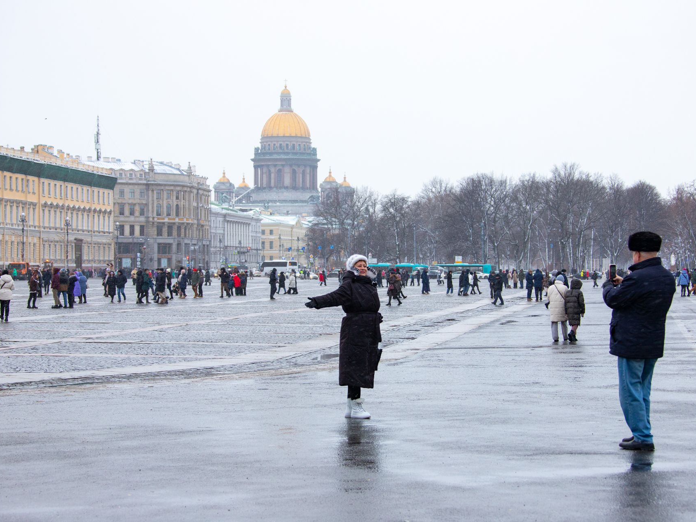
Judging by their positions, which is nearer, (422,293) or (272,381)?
(272,381)

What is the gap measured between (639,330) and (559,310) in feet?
39.6

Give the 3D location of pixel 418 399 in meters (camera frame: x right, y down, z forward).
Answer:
(0.73, 1.43, 11.84)

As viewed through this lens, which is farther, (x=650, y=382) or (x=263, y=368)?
(x=263, y=368)

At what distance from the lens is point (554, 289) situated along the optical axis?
69.1ft

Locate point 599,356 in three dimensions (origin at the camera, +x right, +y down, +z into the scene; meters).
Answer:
(3.79, 1.43, 17.33)

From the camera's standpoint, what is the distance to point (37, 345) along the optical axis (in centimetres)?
2070

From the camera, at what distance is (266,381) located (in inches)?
555

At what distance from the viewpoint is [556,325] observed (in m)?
20.7

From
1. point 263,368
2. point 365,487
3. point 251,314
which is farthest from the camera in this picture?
point 251,314

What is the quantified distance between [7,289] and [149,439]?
21766 millimetres

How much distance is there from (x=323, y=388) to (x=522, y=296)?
153 ft

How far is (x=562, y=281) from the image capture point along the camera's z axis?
22.8 metres

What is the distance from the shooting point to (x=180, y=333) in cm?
2478

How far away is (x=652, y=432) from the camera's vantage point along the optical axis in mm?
9154

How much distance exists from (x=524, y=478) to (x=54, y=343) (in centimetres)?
1536

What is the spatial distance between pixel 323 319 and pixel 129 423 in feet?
66.1

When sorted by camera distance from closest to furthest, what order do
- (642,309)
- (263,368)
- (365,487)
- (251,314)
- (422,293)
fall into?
1. (365,487)
2. (642,309)
3. (263,368)
4. (251,314)
5. (422,293)

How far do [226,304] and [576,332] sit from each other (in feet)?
77.2

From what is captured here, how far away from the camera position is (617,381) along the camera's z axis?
13416mm

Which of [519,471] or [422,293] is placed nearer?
[519,471]

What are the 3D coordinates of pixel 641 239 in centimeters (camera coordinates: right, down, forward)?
(219, -16, 860)

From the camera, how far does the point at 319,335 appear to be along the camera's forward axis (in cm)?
2381
